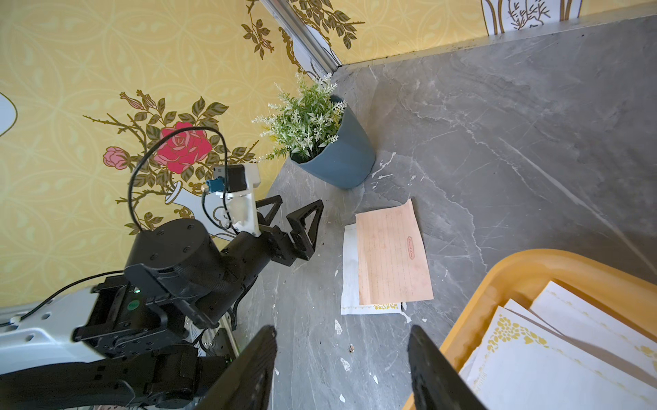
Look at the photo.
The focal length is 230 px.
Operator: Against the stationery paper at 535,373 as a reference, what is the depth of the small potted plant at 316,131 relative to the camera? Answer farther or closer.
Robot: Farther
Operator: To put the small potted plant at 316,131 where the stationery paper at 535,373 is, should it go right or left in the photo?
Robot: Right
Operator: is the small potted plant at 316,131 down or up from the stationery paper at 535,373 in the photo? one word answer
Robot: Up
